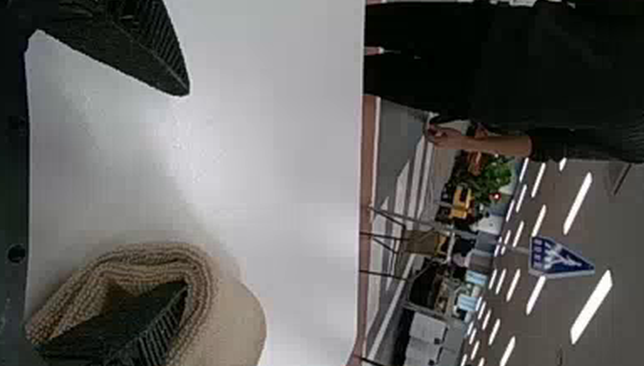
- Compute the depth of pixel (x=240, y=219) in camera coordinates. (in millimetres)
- about 307 mm
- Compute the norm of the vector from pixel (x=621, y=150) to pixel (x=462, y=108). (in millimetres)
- about 453 mm
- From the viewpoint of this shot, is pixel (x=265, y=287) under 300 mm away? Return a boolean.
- false
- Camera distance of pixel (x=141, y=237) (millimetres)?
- about 219 mm
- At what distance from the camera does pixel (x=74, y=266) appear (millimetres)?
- about 186 mm
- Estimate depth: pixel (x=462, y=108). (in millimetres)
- about 1131 mm
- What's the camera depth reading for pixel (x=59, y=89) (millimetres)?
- about 162 mm
